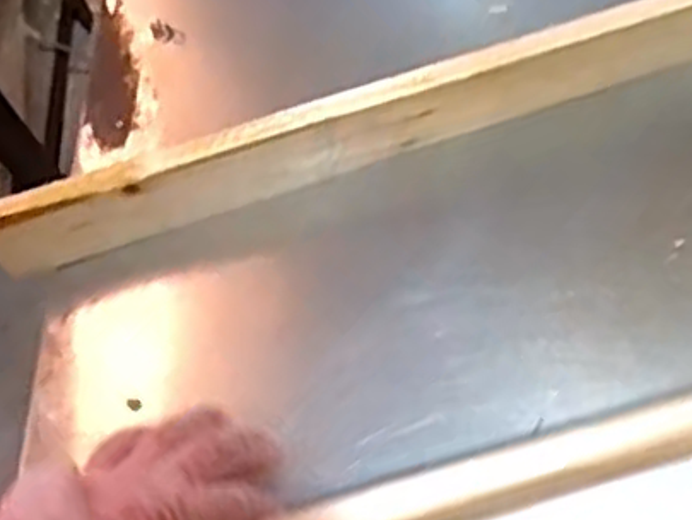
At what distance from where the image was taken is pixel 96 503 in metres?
0.363

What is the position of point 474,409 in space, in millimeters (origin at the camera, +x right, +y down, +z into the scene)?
(69, 81, 515)

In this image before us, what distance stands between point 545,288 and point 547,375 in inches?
2.00

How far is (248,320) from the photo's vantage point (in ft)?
1.808

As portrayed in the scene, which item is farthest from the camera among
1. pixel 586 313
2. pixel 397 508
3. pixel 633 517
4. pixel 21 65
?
pixel 21 65

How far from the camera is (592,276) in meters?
0.535

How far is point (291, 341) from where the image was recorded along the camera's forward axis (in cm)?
54.6

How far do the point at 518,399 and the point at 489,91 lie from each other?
0.173m

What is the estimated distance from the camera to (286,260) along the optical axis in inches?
21.98

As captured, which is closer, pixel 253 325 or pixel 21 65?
pixel 253 325

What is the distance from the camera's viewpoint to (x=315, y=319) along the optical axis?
0.547m

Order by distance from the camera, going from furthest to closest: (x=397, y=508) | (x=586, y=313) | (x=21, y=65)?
(x=21, y=65) → (x=586, y=313) → (x=397, y=508)

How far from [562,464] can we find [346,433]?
15.0 centimetres

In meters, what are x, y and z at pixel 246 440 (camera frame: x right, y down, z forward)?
(-0.043, 0.080, 0.427)

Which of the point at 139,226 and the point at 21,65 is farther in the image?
the point at 21,65

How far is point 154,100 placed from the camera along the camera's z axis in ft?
1.960

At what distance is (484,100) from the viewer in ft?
1.800

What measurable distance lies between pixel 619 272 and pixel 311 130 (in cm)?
18.8

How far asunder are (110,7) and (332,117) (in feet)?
0.652

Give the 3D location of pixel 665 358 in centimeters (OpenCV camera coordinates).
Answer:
(17.2, 5.3, 51.0)

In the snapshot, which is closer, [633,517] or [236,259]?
[633,517]

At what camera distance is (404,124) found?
0.541 metres

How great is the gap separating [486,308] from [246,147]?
0.157m
